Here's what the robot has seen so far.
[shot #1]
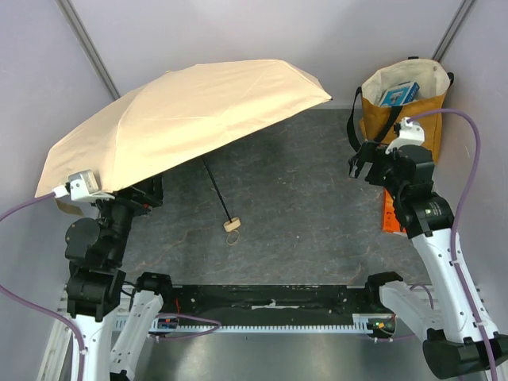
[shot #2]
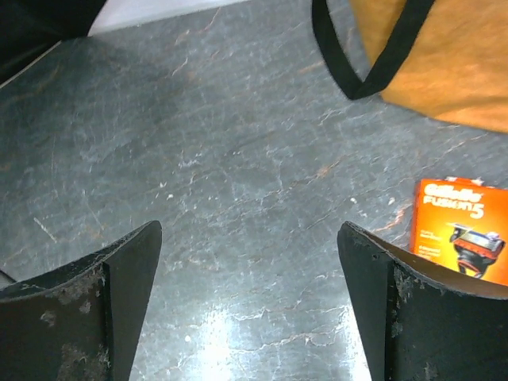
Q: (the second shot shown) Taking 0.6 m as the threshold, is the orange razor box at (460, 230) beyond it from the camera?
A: no
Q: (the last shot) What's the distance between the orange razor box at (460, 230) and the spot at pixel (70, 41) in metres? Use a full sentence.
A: From the orange razor box at (460, 230) to the spot at pixel (70, 41) it is 0.752 m.
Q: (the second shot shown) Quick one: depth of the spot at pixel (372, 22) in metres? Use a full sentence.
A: Judging by eye, the spot at pixel (372, 22) is 0.320 m from the camera.
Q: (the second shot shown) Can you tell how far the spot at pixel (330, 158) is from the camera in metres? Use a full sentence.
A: The camera is separated from the spot at pixel (330, 158) by 0.435 m.
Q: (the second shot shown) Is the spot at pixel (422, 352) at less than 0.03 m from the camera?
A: no
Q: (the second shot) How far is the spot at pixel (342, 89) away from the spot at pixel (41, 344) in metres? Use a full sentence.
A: Measured in 3D, the distance from the spot at pixel (342, 89) to the spot at pixel (41, 344) is 0.469 m.
